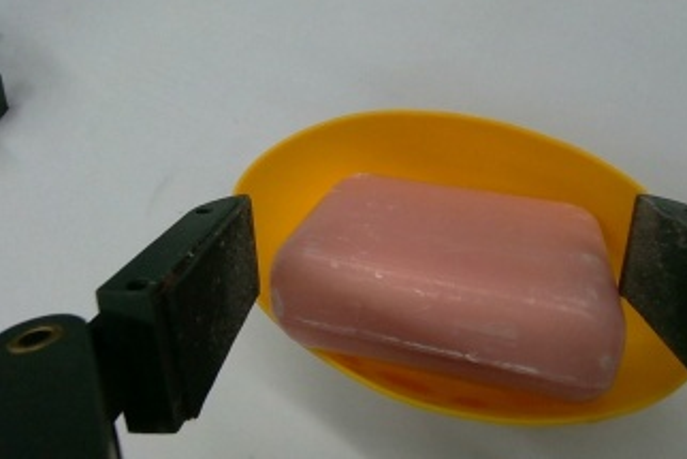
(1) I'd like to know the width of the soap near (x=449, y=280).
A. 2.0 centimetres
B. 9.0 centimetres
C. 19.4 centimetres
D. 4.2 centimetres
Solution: D
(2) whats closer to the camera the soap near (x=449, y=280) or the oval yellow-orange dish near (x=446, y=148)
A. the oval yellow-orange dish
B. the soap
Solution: B
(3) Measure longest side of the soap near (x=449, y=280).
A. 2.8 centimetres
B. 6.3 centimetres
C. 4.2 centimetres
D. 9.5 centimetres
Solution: B
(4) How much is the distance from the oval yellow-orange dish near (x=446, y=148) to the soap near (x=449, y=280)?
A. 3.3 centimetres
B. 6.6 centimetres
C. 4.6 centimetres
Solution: B
